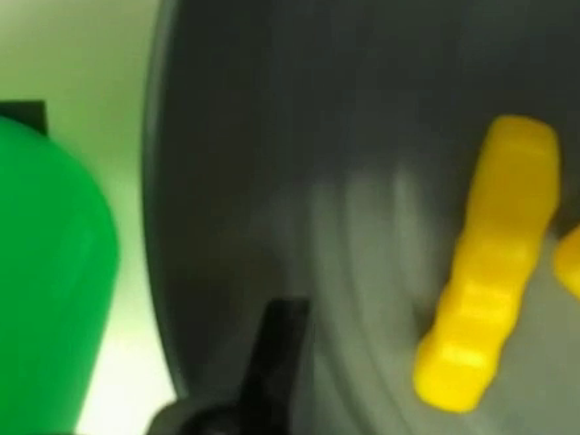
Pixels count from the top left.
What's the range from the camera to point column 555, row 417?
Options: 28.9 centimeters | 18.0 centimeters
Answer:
18.0 centimeters
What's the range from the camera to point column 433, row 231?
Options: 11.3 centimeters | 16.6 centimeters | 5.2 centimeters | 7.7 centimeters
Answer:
16.6 centimeters
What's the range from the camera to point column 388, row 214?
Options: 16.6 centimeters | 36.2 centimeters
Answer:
16.6 centimeters
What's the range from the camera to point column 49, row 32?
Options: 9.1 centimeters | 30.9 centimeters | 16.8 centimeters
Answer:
16.8 centimeters
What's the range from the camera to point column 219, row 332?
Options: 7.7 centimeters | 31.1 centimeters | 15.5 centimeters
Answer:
15.5 centimeters
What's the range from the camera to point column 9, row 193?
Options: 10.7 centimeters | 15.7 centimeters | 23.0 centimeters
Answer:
15.7 centimeters
